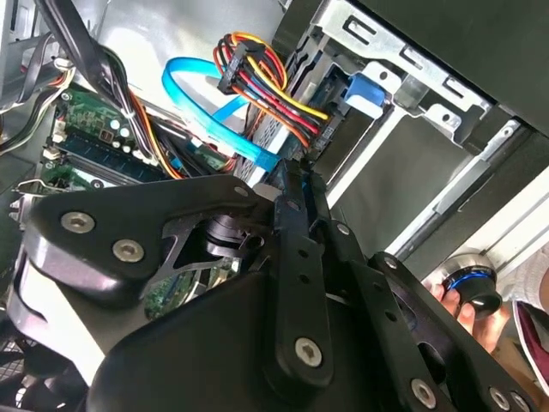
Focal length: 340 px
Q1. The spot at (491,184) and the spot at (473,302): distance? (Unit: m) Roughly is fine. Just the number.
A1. 0.30

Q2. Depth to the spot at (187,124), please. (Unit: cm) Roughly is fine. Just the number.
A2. 25

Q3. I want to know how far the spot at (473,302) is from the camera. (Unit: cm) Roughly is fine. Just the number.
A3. 39

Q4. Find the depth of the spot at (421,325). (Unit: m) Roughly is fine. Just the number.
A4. 0.10

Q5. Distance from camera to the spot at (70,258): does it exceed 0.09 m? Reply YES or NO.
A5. NO

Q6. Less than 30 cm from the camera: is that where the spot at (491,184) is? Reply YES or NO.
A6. YES

